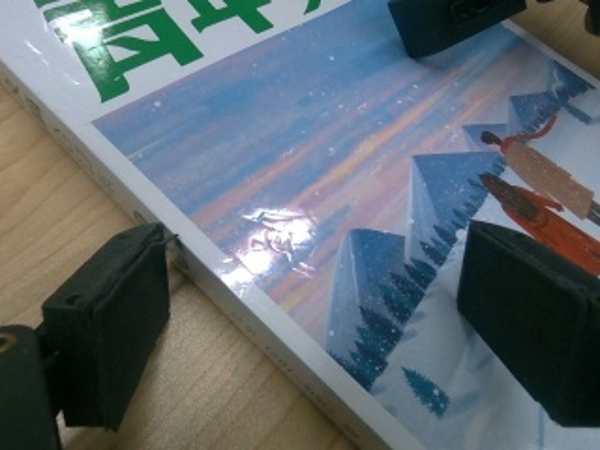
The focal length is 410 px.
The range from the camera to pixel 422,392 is 0.08 metres.
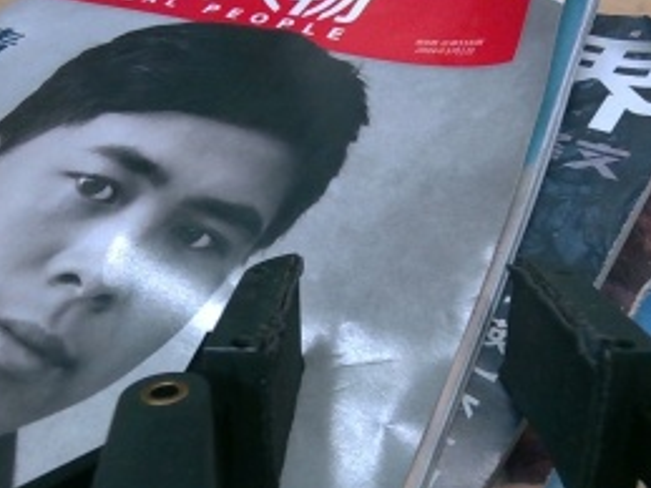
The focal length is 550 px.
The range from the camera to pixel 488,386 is 0.10 metres.
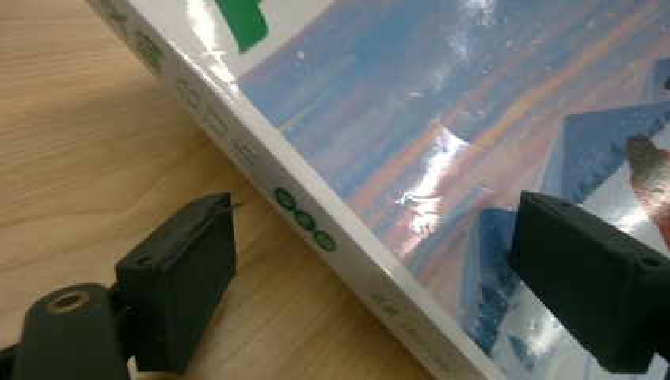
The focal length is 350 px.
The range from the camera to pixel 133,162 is 0.13 metres.
